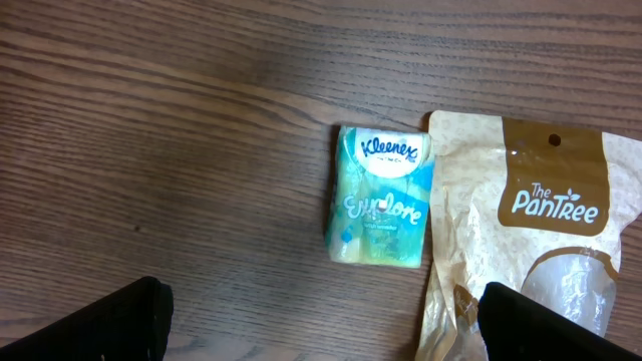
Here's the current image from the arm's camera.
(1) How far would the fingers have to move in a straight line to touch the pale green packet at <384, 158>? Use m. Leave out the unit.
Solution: 0.093
